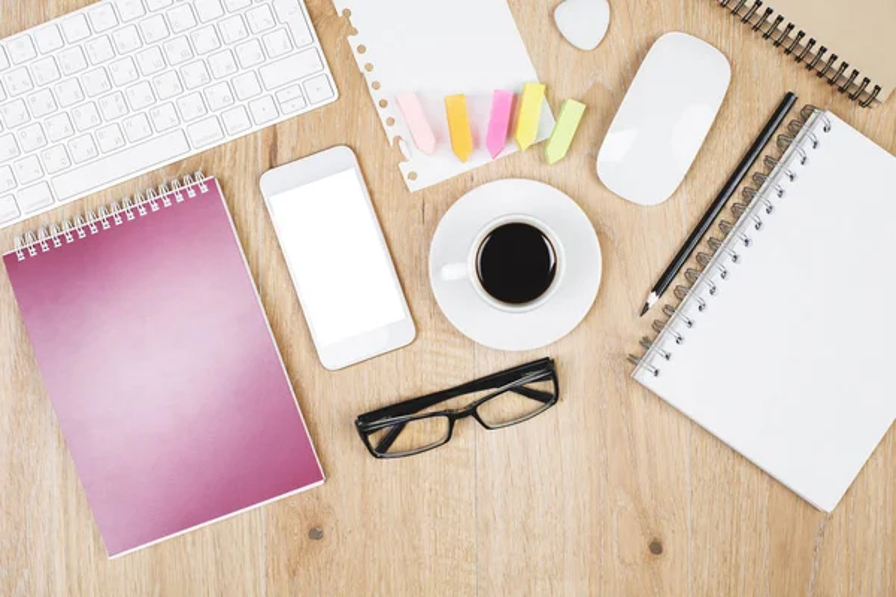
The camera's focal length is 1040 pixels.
Query: How far is the metal spiral coil at pixel (733, 235) from me, looking through this camera? Measure in metres. Answer in a sentence.
Result: The photo places the metal spiral coil at pixel (733, 235) at a depth of 0.675 m.
Query: Checking: how far is the open notebook blank page at pixel (799, 323) from my camera right now? Measure in metres. Answer in a sentence.
Result: In camera coordinates, the open notebook blank page at pixel (799, 323) has a depth of 0.673 m.
Query: I want to know how far the black eyeglasses at pixel (439, 424) is from the camera. Measure in metres. Answer in a sentence.
Result: From the lens, the black eyeglasses at pixel (439, 424) are about 0.687 m away.
Query: Tell me how far into the scene the white smartphone at pixel (336, 257) sits, measured from the camera. Measure in metres. Answer in a sentence.
Result: Seen from the camera, the white smartphone at pixel (336, 257) lies at a depth of 0.674 m.
Query: What's the distance to the pencil at pixel (719, 203) from the camera position? Measure in metres. Answer in a sentence.
Result: From the viewpoint of this photo, the pencil at pixel (719, 203) is 0.677 m away.
Query: Report the depth value at pixel (123, 299). Measure in metres. Answer in a sentence.
Result: The estimated depth of pixel (123, 299) from the camera is 0.677 m.
